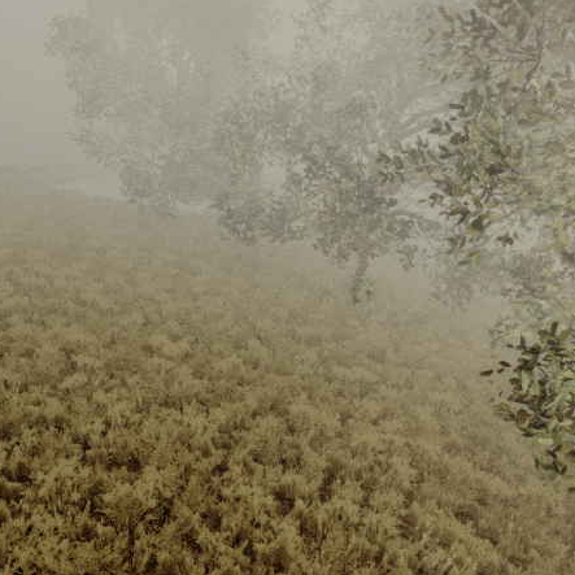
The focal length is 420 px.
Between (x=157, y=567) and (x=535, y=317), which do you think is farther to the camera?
(x=535, y=317)

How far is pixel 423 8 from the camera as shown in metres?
11.9

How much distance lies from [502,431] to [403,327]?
5379mm

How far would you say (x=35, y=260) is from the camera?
13925 millimetres

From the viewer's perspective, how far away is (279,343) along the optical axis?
35.5ft

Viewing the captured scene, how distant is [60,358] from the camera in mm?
7900

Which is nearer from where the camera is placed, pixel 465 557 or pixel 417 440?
pixel 465 557

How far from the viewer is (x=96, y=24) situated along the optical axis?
2411 cm

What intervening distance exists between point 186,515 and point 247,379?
13.8 feet

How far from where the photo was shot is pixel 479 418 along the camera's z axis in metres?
9.17

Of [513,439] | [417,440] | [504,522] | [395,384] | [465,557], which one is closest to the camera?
[465,557]

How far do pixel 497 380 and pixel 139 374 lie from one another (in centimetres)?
945

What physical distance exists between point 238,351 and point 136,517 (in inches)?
206

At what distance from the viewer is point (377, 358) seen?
12.0m

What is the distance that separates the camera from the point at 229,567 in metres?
4.52

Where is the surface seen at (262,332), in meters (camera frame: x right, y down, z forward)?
(-0.70, 1.31, 11.55)

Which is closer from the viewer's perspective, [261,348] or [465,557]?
[465,557]

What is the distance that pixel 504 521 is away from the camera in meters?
6.08

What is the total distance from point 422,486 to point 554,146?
5323 mm

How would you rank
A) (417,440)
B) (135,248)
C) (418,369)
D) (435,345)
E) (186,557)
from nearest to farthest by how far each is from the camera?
(186,557) → (417,440) → (418,369) → (435,345) → (135,248)

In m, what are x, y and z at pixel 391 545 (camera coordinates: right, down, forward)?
(1.34, 3.35, 5.24)

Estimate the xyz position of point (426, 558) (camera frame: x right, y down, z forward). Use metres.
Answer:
(1.76, 3.47, 5.17)

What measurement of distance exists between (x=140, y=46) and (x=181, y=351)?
25.7 meters
